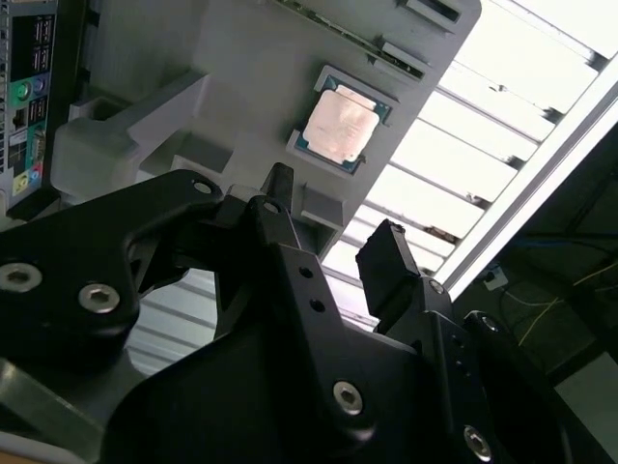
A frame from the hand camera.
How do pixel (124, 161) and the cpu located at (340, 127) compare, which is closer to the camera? I'd say pixel (124, 161).
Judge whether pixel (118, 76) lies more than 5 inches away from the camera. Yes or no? yes
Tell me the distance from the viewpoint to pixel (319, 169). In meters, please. Its depth is about 0.29 meters.
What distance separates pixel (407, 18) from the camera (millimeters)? Approximately 237 millimeters.
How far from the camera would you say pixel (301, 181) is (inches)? Roughly 12 inches from the viewpoint.
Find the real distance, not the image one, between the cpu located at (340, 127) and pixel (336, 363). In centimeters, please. Straight line: 22 centimeters.
